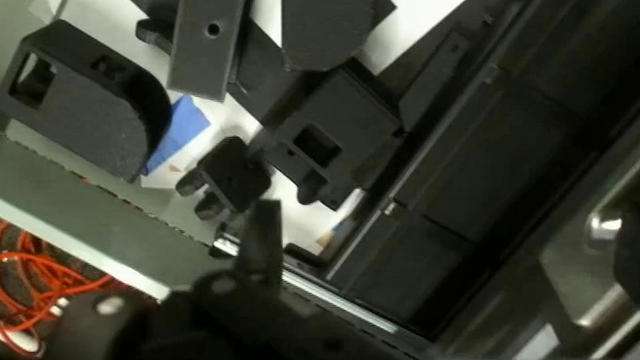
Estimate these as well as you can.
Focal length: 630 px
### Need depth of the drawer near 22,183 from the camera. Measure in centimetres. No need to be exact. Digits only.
36

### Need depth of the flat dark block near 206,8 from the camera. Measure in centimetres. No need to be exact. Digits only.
30

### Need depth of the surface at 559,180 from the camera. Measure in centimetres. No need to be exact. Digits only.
34

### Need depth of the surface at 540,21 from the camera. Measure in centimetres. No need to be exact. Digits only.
30

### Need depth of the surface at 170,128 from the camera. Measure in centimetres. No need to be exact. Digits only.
37

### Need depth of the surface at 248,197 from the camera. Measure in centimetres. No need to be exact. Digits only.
37

